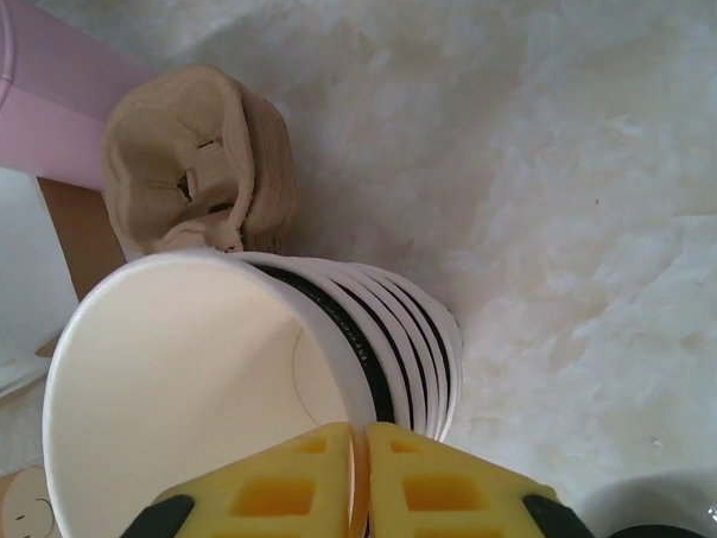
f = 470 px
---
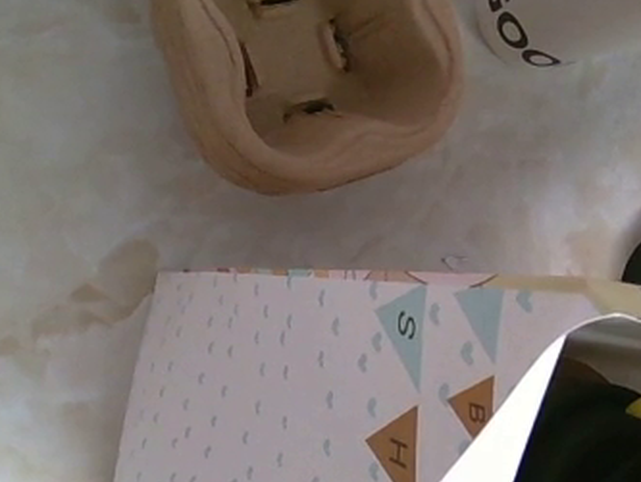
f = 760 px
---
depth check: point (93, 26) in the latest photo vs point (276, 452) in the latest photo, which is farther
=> Point (93, 26) in the latest photo.
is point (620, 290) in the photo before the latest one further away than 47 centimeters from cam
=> No.
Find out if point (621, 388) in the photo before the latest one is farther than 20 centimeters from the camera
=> Yes.
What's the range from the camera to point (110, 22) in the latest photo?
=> ~32.7 centimeters.
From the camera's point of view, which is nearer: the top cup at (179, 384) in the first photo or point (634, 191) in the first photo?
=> The top cup at (179, 384) in the first photo.
